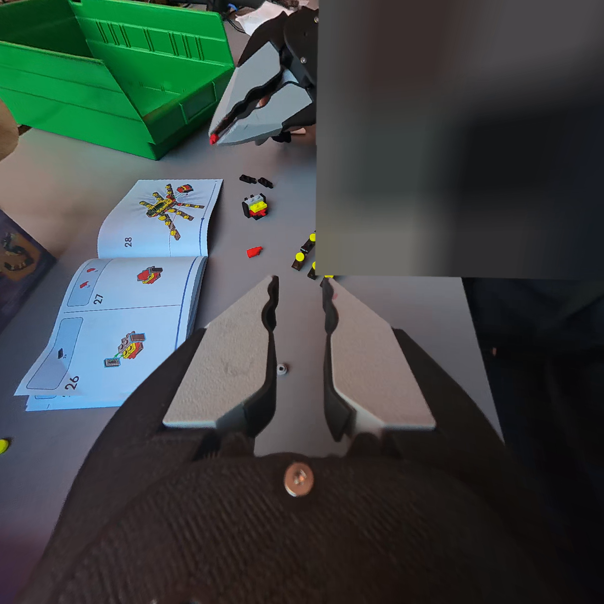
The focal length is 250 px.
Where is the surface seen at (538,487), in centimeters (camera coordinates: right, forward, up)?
(16.1, 17.3, -12.7)

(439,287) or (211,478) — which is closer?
(211,478)

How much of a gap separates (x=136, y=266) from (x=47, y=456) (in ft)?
0.47

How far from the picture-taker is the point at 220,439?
6.4cm

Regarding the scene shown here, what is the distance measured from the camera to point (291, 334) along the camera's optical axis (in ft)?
0.68

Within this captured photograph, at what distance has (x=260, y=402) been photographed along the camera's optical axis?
7.0 centimetres

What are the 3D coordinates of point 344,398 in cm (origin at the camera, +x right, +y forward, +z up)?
(1.2, 6.9, -2.6)

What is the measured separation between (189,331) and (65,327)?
0.09 meters

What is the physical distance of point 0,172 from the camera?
31.4 centimetres

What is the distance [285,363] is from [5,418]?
0.19 meters

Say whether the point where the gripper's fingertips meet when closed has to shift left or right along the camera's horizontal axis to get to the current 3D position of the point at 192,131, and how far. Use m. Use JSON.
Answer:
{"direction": "left", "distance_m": 0.160}

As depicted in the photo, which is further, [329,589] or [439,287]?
[439,287]

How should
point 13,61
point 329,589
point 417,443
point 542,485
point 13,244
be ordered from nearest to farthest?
1. point 329,589
2. point 417,443
3. point 542,485
4. point 13,244
5. point 13,61

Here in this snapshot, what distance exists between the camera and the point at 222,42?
36.6cm

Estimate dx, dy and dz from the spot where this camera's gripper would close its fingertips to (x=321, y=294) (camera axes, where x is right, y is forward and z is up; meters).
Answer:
(0.018, 0.076, -0.009)

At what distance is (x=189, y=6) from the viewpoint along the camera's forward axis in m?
0.68

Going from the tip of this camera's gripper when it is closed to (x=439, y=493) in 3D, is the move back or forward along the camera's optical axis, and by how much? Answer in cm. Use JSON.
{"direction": "back", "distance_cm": 10.4}

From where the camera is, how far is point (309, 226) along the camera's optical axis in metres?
0.28

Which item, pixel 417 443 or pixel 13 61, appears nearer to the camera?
pixel 417 443

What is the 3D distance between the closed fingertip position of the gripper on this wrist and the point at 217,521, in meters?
0.12

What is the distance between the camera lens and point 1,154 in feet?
0.80

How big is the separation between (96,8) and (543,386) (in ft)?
2.44

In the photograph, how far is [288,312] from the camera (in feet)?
0.71

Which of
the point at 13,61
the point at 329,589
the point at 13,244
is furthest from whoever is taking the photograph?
the point at 13,61

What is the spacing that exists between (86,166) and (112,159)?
0.103ft

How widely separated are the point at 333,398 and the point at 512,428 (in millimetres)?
207

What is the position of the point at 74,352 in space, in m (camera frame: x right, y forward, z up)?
(-0.166, 0.185, -0.037)
